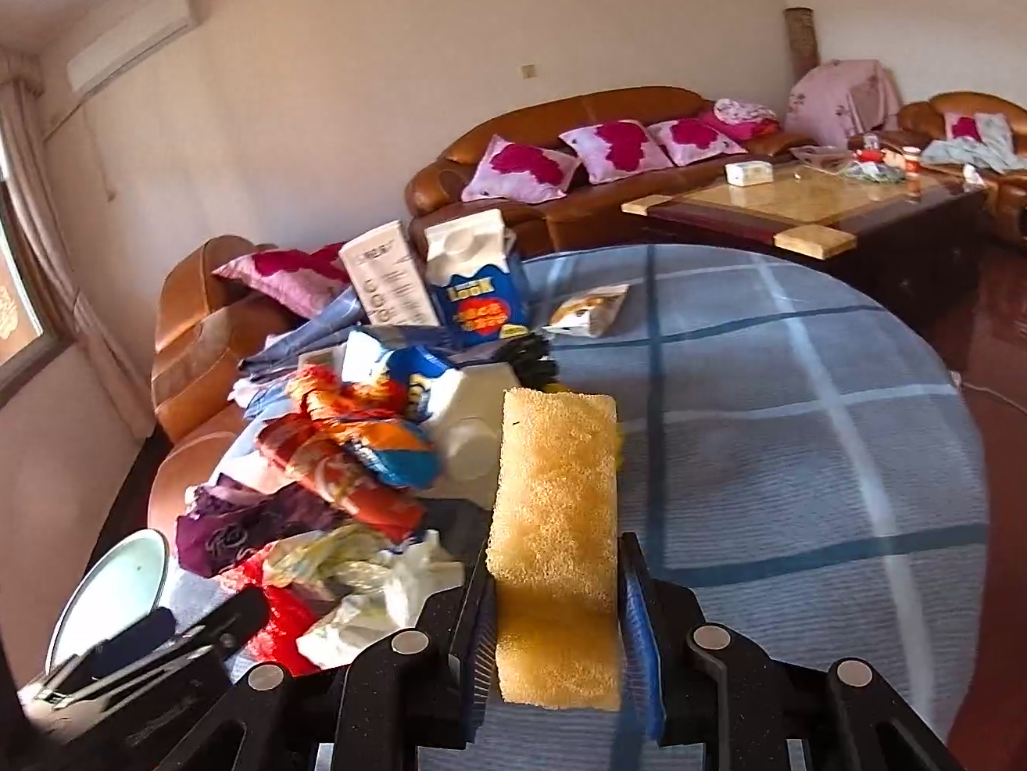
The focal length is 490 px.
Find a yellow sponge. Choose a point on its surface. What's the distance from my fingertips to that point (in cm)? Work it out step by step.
Where the fingertips would meet: at (557, 564), depth ≈ 12.9 cm
Yellow sponge: at (556, 496), depth ≈ 11.1 cm
Forward = object depth − fingertip depth = 11.1 − 12.9 = -1.8 cm
Right of the fingertips ≈ 0.0 cm
Down from the fingertips ≈ -2.1 cm
Distance = √(forward² + right² + down²) = √((-1.8)² + 0.0² + (-2.1)²) = 2.8 cm
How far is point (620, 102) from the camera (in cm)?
232.2
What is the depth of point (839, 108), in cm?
231.5
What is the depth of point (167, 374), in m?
1.074
